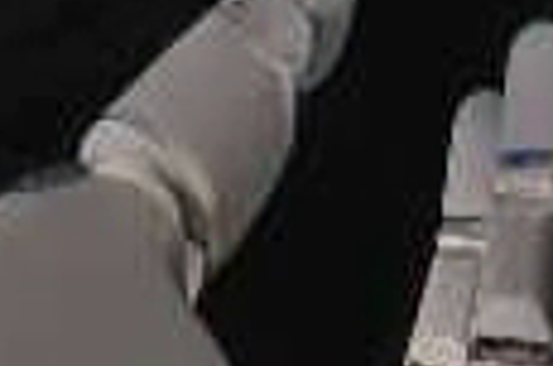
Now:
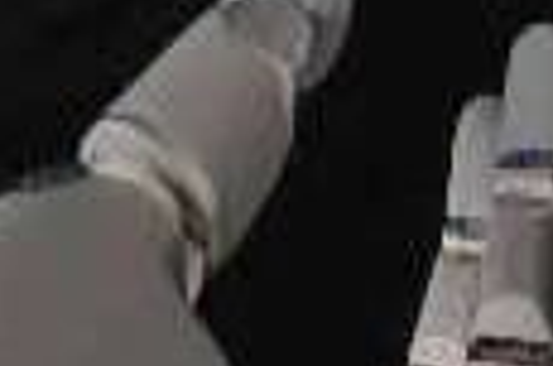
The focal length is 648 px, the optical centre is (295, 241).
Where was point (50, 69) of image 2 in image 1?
[46, 63]
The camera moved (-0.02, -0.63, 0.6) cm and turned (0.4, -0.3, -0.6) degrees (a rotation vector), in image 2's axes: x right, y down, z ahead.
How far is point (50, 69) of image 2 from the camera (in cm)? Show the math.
In image 1: (46, 63)
Lens distortion: too large to triangulate
Depth: about 93.0 cm
